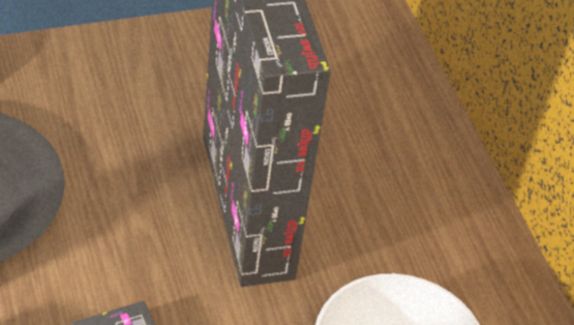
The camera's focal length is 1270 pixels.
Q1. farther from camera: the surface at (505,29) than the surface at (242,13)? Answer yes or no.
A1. yes

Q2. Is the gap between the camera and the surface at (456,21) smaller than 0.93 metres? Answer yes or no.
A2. no

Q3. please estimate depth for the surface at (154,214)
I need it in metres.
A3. 1.33 metres

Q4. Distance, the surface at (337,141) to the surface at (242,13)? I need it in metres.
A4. 0.34 metres

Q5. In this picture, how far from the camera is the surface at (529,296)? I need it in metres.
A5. 1.31 metres

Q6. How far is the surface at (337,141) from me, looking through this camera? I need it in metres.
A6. 1.43 metres

